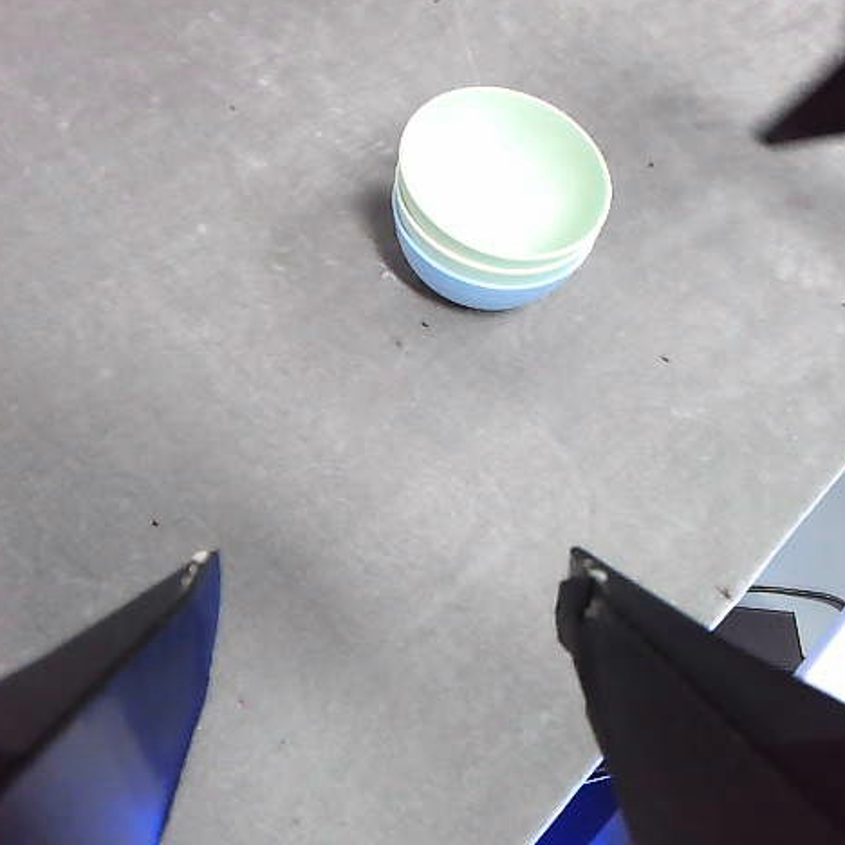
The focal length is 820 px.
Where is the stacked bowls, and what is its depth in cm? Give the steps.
Position in the image: (504, 199)
Opposite edges: (477, 309), (520, 93)
Apparent size = sqrt((520 - 477)^2 + (309 - 93)^2) = 220 px
Physical size: about 15.3 cm
Distance from the camera = focal length * physical size / apparent size = 820 * 15.3 / 220 = 57.0 cm
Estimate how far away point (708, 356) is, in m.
0.573
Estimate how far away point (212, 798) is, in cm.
39.9
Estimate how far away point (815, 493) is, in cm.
52.6
